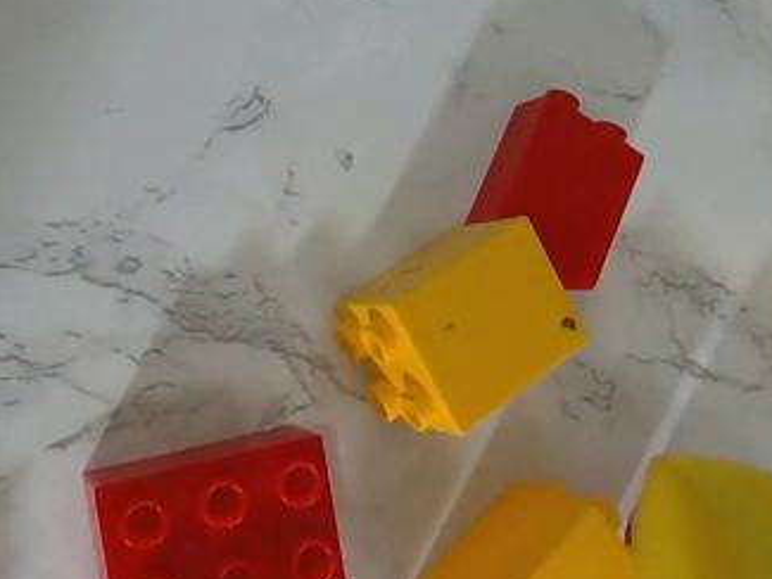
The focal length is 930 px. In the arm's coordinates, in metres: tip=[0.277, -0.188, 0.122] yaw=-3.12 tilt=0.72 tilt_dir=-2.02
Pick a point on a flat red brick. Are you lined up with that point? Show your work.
Flat red brick: pixel (217, 535)
Where the gripper would land, going straight down: (112, 402)
Offset right in the image: about 0.017 m
Offset up in the image: about -0.024 m
Image right, in the arm's axes = (cos(yaw), sin(yaw)) = (cos(-3.12), sin(-3.12)) = (-1.000, -0.022)
Image up, in the arm's axes = (-sin(yaw), cos(yaw)) = (0.022, -1.000)
Move = offset right * image right + offset up * image up = 0.017 * (-1.000, -0.022) + (-0.024) * (0.022, -1.000) = (-0.018, 0.024) m
New position = tip + move = (0.277, -0.188) + (-0.018, 0.024) = (0.259, -0.164) m
Distance to move = sqrt((-0.018)^2 + 0.024^2) = 0.030 m
Lined up (within 0.02 m)? 0.030 >= 0.02, so no
